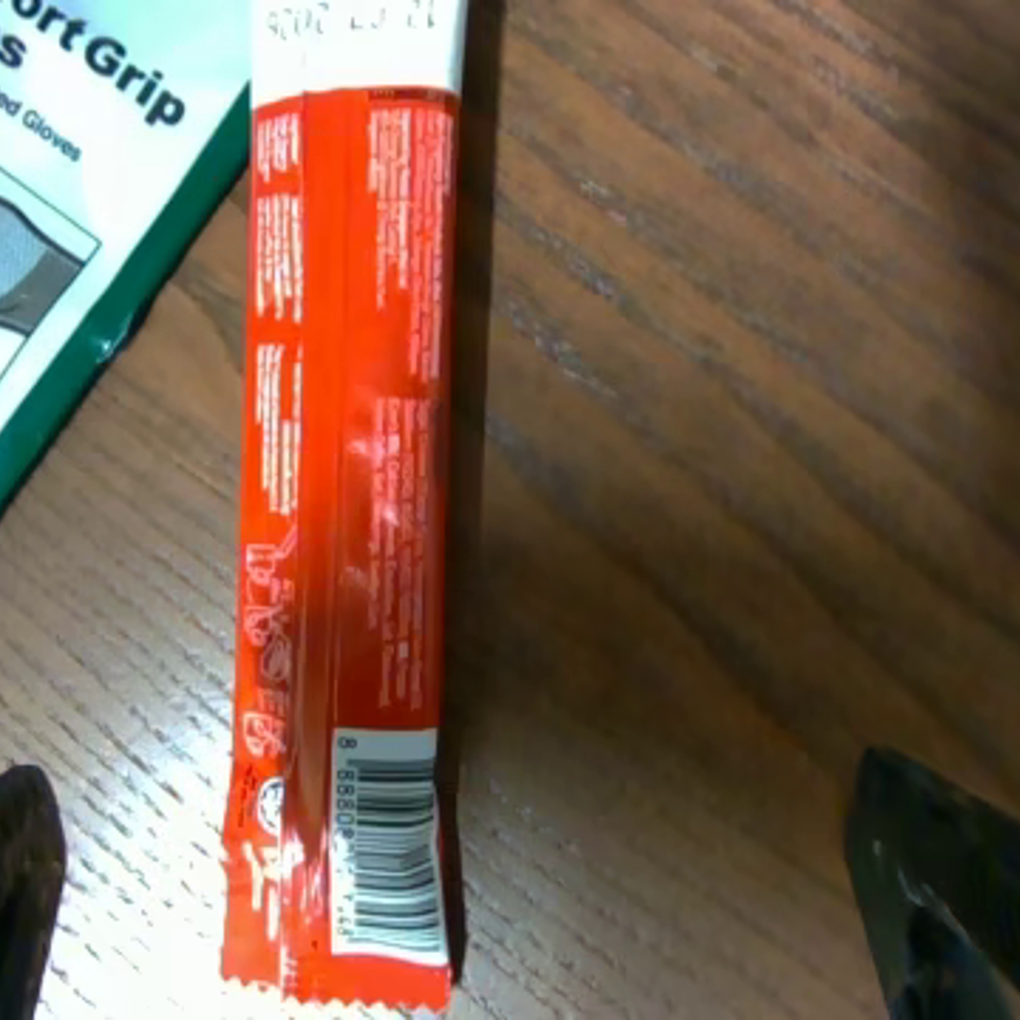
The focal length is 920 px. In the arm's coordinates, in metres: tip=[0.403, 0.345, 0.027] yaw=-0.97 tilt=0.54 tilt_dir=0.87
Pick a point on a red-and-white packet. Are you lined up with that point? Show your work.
Red-and-white packet: pixel (335, 910)
Spot straight below the gripper: (474, 780)
Gap right in the picture ≈ -0.018 m
Gap up in the picture ≈ -0.016 m
Picture right, in the arm's axes = (cos(yaw), sin(yaw)) = (cos(-0.97), sin(-0.97)) = (0.565, -0.825)
Picture up, in the arm's axes = (-sin(yaw), cos(yaw)) = (0.825, 0.565)
Move = gap right × picture right + gap up × picture up = -0.018 × (0.565, -0.825) + (-0.016) × (0.825, 0.565) = (-0.023, 0.006) m
Goal = tip + move = (0.403, 0.345) + (-0.023, 0.006) = (0.380, 0.351) m
Distance to move = √((-0.023)² + 0.006²) = 0.024 m
Lined up (within 0.02 m)? 0.024 ≥ 0.02, so no
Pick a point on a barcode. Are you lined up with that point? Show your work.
Barcode: pixel (383, 806)
Spot straight below the gripper: (474, 780)
Gap right in the picture ≈ -0.011 m
Gap up in the picture ≈ -0.002 m
Picture right, in the arm's axes = (cos(yaw), sin(yaw)) = (cos(-0.97), sin(-0.97)) = (0.565, -0.825)
Picture up, in the arm's axes = (-sin(yaw), cos(yaw)) = (0.825, 0.565)
Move = gap right × picture right + gap up × picture up = -0.011 × (0.565, -0.825) + (-0.002) × (0.825, 0.565) = (-0.008, 0.008) m
Goal = tip + move = (0.403, 0.345) + (-0.008, 0.008) = (0.395, 0.353) m
Distance to move = √((-0.008)² + 0.008²) = 0.011 m
Lined up (within 0.02 m)? 0.011 < 0.02, so yes
